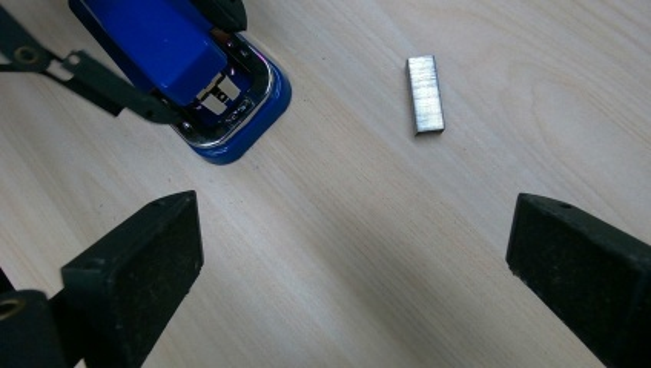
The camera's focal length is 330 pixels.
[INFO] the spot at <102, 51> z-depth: 7.3 inches
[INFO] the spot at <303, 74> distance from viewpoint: 6.6 inches
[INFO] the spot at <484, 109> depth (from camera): 6.0 inches
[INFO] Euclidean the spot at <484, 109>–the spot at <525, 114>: 0.7 inches
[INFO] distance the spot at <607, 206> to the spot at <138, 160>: 8.7 inches
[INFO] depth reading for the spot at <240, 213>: 6.4 inches
